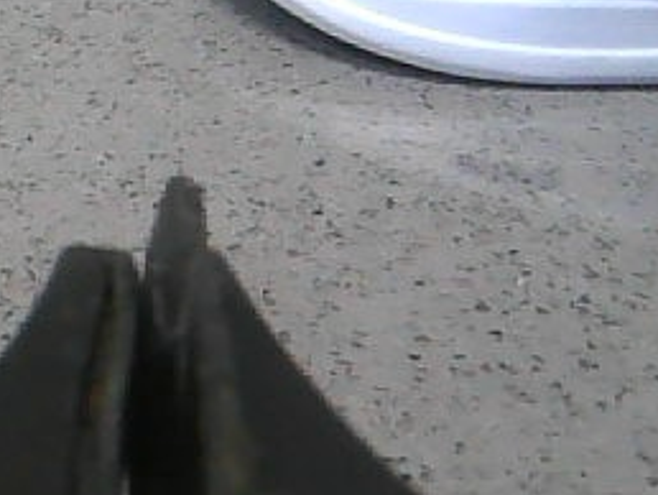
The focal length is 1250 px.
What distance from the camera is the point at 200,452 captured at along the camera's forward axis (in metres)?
0.086

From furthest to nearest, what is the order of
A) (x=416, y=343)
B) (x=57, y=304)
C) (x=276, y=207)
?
(x=276, y=207), (x=416, y=343), (x=57, y=304)

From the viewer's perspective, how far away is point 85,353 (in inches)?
3.66

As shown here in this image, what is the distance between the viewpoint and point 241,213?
26.6 cm

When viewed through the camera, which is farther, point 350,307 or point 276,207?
point 276,207

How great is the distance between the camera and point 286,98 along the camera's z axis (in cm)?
31.0

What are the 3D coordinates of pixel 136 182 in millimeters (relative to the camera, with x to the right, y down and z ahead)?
(-42, -14, 271)

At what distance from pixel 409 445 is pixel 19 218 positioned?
0.301 feet

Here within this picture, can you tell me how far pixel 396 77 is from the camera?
32.5cm

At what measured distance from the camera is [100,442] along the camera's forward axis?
0.277ft

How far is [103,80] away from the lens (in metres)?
0.306

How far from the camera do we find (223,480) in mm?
79

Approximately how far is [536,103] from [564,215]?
0.161 feet

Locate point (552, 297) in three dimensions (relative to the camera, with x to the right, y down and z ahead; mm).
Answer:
(43, 9, 257)

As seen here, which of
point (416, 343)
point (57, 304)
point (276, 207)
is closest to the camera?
point (57, 304)

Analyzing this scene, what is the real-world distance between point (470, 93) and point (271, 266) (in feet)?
0.311

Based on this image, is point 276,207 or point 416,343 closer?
point 416,343

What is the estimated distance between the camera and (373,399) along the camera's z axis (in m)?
0.226

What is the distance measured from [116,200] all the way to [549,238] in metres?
0.091

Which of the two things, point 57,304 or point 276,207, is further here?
point 276,207

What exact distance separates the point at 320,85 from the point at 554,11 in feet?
0.201

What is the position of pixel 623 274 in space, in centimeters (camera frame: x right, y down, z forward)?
(5.8, 0.4, 26.6)

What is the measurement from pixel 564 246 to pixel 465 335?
0.133 feet
